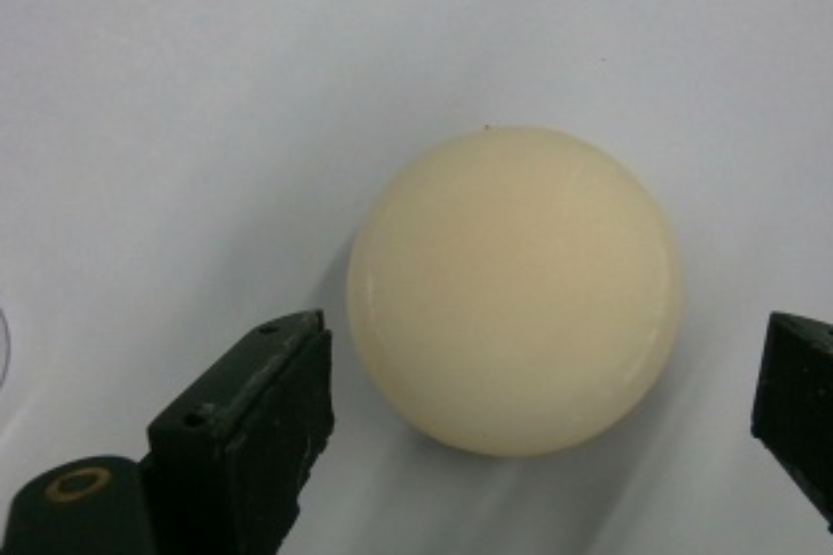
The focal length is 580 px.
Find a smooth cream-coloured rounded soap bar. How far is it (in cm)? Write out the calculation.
Pixel: (515, 266)
Edges: (348, 292), (680, 292)
Apparent size = 680 - 348 = 332 px
Physical size ≈ 6.6 cm
Depth = focal length * physical size / apparent size = 580 * 6.6 / 332 = 11.5 cm
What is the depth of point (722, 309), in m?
0.145
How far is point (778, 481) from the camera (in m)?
0.138
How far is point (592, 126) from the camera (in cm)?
15.2
